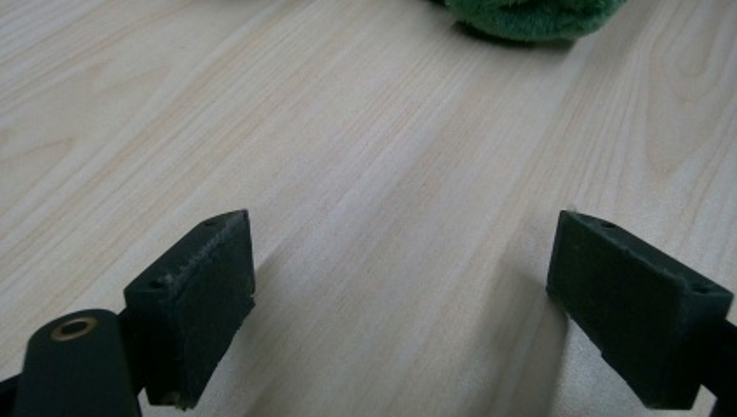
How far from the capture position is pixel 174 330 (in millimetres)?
60

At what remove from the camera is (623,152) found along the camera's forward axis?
0.126 meters

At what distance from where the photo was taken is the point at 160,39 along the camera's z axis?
151 mm

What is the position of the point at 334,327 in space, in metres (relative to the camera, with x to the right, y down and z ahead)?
(-0.009, 0.031, 0.099)

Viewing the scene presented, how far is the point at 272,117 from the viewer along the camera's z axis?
132mm

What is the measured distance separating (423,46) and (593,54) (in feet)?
0.220

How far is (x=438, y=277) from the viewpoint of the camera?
105 millimetres

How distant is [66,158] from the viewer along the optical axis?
0.406 feet

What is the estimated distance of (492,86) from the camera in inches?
5.49

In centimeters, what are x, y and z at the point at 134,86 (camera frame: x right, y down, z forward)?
(-8.7, -4.6, 13.9)

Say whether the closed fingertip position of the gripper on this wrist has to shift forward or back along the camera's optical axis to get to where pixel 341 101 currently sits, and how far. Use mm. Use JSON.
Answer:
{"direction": "forward", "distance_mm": 22}

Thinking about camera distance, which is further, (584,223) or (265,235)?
(265,235)

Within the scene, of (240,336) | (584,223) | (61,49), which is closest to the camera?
(584,223)

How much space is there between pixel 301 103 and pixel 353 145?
0.026m

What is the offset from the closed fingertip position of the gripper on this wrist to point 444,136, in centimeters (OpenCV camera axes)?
(1.6, -3.2, 1.5)

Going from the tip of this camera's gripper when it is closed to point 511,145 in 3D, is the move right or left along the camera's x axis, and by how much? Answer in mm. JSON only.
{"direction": "right", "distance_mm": 39}

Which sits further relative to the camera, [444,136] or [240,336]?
[444,136]

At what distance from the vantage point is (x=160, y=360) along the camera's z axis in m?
0.061

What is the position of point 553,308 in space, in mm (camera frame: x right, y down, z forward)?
(50, 27, 101)

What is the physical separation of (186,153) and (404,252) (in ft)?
0.258

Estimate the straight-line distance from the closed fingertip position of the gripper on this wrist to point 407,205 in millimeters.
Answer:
9

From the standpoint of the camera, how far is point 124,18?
0.157 m

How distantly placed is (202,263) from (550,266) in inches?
3.39

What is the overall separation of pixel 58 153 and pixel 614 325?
0.165 m

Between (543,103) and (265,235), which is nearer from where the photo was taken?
(265,235)

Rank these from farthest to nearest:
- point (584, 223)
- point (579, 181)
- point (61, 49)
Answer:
point (61, 49)
point (579, 181)
point (584, 223)
